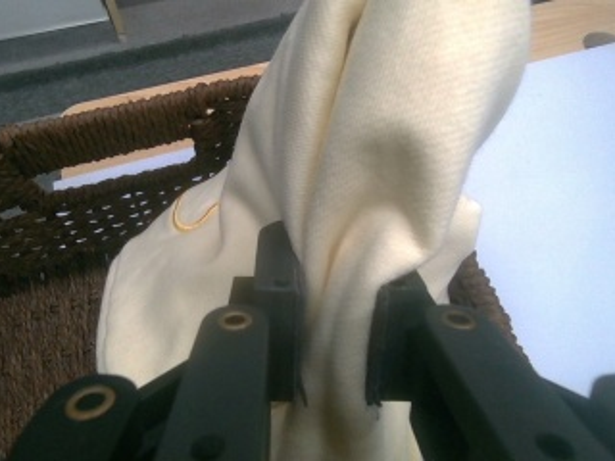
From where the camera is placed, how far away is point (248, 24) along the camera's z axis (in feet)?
4.411

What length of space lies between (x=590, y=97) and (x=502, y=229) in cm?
18.0

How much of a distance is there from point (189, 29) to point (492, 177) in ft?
4.090

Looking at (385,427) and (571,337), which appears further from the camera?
(571,337)

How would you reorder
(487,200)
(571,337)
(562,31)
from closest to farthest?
(571,337), (487,200), (562,31)

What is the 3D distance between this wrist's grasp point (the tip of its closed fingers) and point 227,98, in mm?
113

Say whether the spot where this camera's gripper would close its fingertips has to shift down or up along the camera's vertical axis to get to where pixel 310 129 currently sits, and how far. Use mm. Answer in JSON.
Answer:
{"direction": "up", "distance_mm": 28}

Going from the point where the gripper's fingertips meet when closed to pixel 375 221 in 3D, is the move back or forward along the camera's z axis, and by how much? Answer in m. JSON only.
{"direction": "back", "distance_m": 0.033}

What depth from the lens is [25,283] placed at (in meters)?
0.248

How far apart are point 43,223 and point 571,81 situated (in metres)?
0.444

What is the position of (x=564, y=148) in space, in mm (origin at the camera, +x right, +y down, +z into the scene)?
(209, -67, 355)

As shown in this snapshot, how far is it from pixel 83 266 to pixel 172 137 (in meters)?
0.119

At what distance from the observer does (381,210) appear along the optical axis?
0.081 m

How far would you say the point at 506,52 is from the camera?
0.073m

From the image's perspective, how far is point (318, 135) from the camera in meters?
0.083

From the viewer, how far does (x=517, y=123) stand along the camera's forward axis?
364 mm

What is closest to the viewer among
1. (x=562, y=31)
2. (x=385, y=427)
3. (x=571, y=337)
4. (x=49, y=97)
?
(x=385, y=427)

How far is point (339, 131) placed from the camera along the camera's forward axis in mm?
78

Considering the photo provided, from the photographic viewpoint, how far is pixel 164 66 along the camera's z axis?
123.2 cm

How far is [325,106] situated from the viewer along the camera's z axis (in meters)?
0.082

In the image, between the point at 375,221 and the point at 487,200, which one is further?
the point at 487,200

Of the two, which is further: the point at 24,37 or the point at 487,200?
the point at 24,37

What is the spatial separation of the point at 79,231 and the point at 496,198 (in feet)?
0.956

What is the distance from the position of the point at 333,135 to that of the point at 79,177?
275 millimetres

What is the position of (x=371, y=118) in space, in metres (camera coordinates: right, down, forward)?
(0.011, -0.020, 0.074)

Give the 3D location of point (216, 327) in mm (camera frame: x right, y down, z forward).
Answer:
(-16, 16, 70)

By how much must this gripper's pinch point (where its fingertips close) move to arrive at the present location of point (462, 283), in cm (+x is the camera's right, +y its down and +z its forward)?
(5.8, 1.3, 5.2)
